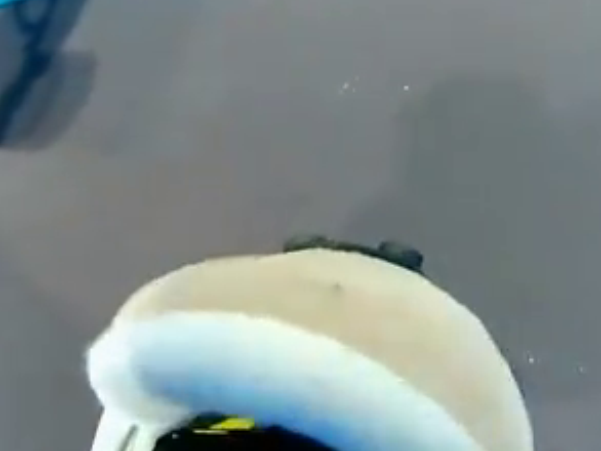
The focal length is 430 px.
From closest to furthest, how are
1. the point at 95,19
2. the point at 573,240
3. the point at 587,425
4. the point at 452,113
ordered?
the point at 587,425, the point at 573,240, the point at 452,113, the point at 95,19

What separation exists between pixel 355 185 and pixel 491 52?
96 millimetres

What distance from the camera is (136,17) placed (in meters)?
0.22

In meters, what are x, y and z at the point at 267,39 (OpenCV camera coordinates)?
(-0.015, -0.091, 0.198)

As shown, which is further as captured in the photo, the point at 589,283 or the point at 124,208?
the point at 124,208

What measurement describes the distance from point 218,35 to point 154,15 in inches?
2.07

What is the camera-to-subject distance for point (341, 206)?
6.36 inches

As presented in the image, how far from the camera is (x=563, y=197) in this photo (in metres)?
0.15

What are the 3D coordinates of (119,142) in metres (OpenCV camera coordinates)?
(-0.085, -0.040, 0.190)

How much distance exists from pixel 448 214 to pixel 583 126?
81mm

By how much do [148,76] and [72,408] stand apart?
0.532 feet

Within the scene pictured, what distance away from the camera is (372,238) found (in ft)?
0.51

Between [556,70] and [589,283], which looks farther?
[556,70]

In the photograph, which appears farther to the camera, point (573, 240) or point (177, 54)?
point (177, 54)

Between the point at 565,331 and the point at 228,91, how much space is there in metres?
0.17

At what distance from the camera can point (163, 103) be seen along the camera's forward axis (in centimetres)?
19.4

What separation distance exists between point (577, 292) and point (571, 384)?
0.03 meters

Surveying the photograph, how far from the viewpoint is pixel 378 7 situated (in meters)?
0.20

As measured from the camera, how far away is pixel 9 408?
15.1cm

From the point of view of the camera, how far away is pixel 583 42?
0.17 m

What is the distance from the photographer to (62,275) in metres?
0.17

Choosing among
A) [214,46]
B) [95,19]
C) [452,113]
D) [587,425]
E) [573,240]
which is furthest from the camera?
[95,19]

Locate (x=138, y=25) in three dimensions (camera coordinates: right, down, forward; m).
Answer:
(-0.094, -0.118, 0.221)
